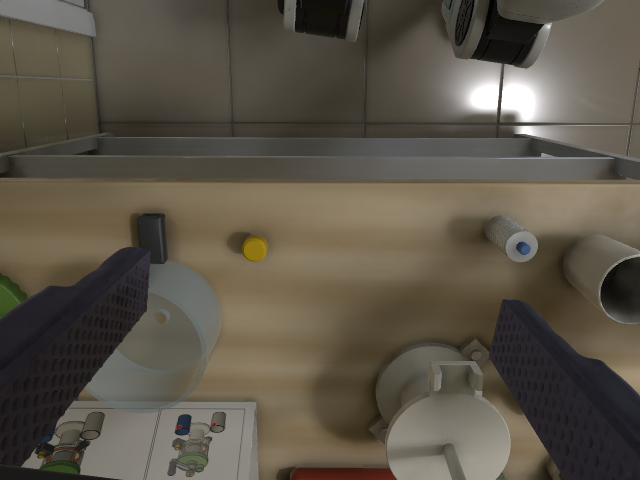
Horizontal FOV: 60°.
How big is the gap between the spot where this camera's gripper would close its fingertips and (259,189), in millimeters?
292

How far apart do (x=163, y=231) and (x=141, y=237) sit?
0.019m

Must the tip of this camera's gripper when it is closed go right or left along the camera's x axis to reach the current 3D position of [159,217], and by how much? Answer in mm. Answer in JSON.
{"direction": "left", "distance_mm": 138}

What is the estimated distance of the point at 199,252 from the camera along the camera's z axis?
1.642 feet

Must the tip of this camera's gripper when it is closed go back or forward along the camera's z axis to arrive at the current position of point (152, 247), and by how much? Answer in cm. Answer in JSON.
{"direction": "forward", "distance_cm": 27.6}

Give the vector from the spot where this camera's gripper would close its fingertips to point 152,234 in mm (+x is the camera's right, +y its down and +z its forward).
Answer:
(-145, -29, 273)

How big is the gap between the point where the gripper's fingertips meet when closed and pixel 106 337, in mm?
77

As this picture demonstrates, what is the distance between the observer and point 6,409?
0.360 feet

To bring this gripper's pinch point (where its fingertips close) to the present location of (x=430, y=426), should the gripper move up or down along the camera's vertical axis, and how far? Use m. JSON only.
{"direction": "down", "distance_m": 0.124}

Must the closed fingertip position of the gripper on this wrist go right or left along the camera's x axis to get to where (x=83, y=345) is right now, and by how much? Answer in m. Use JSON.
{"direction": "left", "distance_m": 0.064}

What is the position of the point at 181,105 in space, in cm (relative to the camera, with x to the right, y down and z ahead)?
(-31.4, -30.5, 126.6)

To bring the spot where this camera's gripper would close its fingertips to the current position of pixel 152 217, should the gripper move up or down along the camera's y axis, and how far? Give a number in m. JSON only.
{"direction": "up", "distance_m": 0.043}

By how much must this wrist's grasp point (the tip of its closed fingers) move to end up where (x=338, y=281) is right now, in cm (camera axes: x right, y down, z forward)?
(1.5, 1.4, 30.0)

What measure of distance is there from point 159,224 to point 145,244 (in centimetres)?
2.2

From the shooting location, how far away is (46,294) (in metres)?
0.151

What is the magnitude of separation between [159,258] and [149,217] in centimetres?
3.7

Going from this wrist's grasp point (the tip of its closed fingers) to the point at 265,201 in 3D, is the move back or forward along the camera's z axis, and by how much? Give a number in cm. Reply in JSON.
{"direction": "forward", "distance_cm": 28.1}

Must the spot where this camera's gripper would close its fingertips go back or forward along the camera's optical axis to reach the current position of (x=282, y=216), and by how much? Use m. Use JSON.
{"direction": "forward", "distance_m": 0.285}

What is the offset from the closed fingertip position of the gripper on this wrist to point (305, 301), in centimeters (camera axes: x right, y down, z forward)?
(-1.5, 3.3, 30.5)

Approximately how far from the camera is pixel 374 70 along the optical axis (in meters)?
1.244
